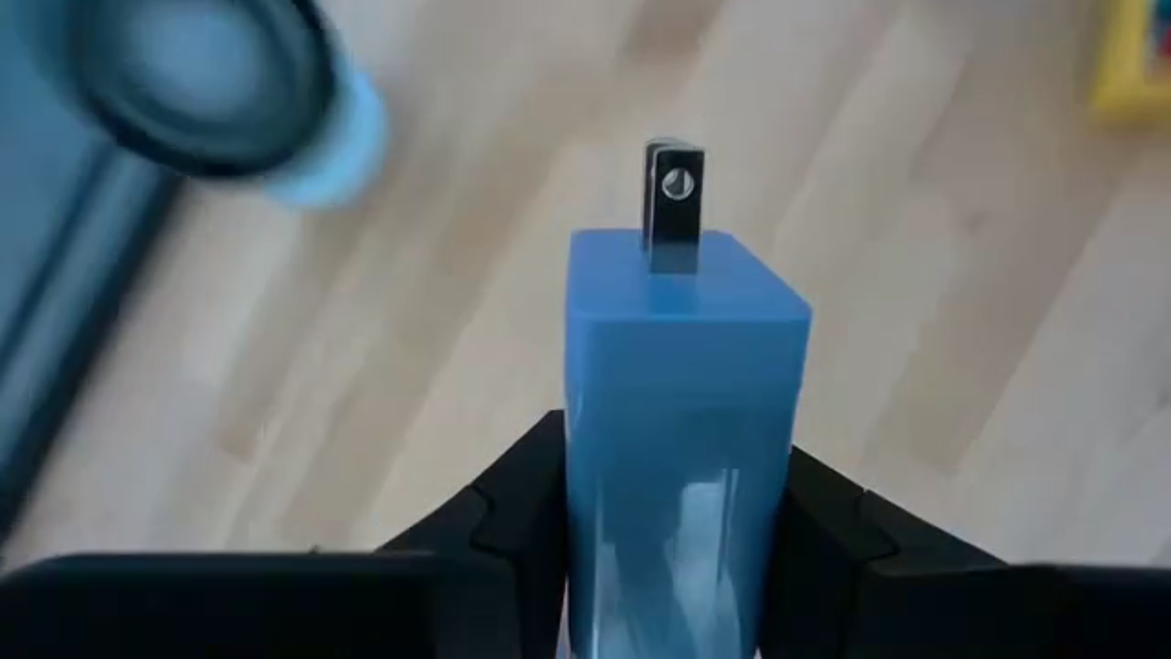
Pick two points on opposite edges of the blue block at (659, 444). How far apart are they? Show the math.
True size ≈ 2.6 cm
Edges: (569, 444), (789, 444)
Apparent size = 789 - 569 = 220 px
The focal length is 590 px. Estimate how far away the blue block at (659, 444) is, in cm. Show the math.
Distance from the camera = focal length · true size / apparent size = 590 · 2.6 / 220 = 7.0 cm
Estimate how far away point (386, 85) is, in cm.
39.2
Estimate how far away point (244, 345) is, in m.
0.402
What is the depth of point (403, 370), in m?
0.375
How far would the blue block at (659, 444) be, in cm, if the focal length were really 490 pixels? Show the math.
Distance from the camera = focal length · true size / apparent size = 490 · 2.6 / 220 = 5.8 cm
